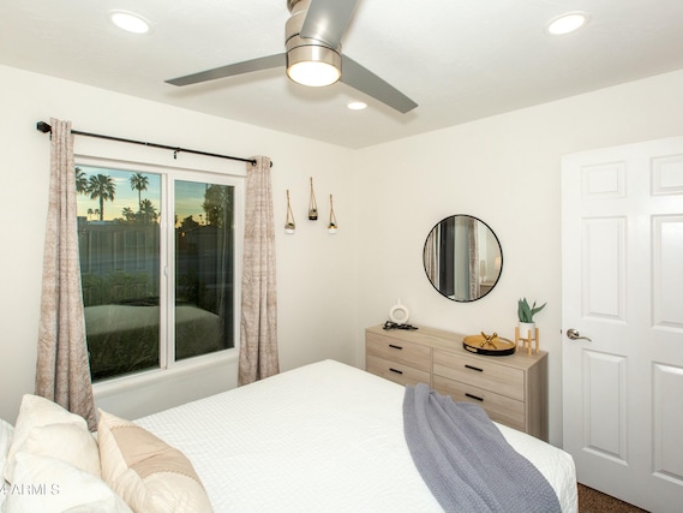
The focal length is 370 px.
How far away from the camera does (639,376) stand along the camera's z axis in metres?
2.14

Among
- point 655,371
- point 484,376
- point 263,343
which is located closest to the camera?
point 655,371

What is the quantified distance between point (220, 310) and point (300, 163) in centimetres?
153

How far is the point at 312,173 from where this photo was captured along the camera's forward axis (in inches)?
145

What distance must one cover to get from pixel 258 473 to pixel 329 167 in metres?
2.95

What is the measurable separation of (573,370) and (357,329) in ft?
7.12

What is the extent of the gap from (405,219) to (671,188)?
2.00 meters

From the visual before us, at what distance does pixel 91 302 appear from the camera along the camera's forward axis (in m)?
2.54

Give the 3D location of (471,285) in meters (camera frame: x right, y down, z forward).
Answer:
(1.09, 0.24, 3.06)

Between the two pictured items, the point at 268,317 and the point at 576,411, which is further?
the point at 268,317

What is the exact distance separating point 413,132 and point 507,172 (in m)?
0.95

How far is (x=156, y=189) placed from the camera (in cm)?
283

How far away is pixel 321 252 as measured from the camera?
3770 mm

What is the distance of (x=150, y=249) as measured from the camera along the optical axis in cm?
281

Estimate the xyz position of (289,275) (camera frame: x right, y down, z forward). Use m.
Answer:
(-0.48, 0.18, 3.51)

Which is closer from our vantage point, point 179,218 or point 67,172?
point 67,172

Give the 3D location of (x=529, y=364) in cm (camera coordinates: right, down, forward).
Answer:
(125, 71, 240)

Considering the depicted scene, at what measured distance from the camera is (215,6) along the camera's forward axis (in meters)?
1.60

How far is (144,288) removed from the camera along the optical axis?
9.13ft

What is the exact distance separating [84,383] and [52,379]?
0.18 metres

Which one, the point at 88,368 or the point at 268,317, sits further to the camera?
the point at 268,317

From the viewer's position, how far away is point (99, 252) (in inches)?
101

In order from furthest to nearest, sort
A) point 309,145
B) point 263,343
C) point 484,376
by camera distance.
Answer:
point 309,145
point 263,343
point 484,376
